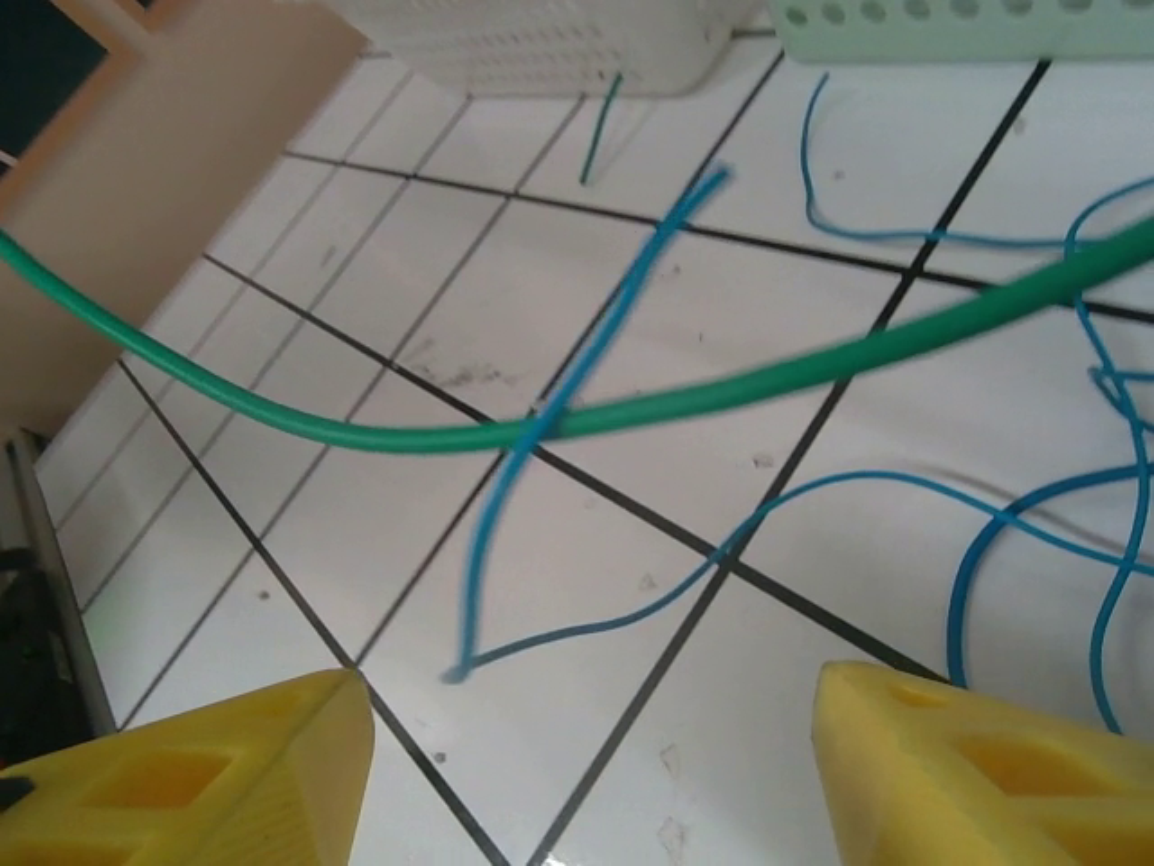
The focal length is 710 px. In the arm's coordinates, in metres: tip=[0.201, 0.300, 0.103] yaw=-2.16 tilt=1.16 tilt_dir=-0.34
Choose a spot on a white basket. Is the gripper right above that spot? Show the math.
White basket: at (478, 46)
Spot straight below the gripper: (806, 802)
Gap right in the picture ≈ -0.071 m
Gap up in the picture ≈ 0.323 m
Picture right, in the arm's axes = (cos(yaw), sin(yaw)) = (cos(-2.16), sin(-2.16)) = (-0.556, -0.831)
Picture up, in the arm's axes = (-sin(yaw), cos(yaw)) = (0.831, -0.556)
Move = gap right × picture right + gap up × picture up = -0.071 × (-0.556, -0.831) + 0.323 × (0.831, -0.556) = (0.308, -0.121) m
Goal = tip + move = (0.201, 0.300) + (0.308, -0.121) = (0.509, 0.179) m
Length of the move = √(0.308² + (-0.121)²) = 0.331 m
Lined up (within 0.02 m)? 0.331 ≥ 0.02, so no
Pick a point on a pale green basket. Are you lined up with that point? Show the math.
Pale green basket: at (826, 31)
Spot straight below the gripper: (806, 802)
Gap right in the picture ≈ 0.065 m
Gap up in the picture ≈ 0.236 m
Picture right, in the arm's axes = (cos(yaw), sin(yaw)) = (cos(-2.16), sin(-2.16)) = (-0.556, -0.831)
Picture up, in the arm's axes = (-sin(yaw), cos(yaw)) = (0.831, -0.556)
Move = gap right × picture right + gap up × picture up = 0.065 × (-0.556, -0.831) + 0.236 × (0.831, -0.556) = (0.160, -0.185) m
Goal = tip + move = (0.201, 0.300) + (0.160, -0.185) = (0.361, 0.115) m
Length of the move = √(0.160² + (-0.185)²) = 0.245 m
Lined up (within 0.02 m)? 0.245 ≥ 0.02, so no
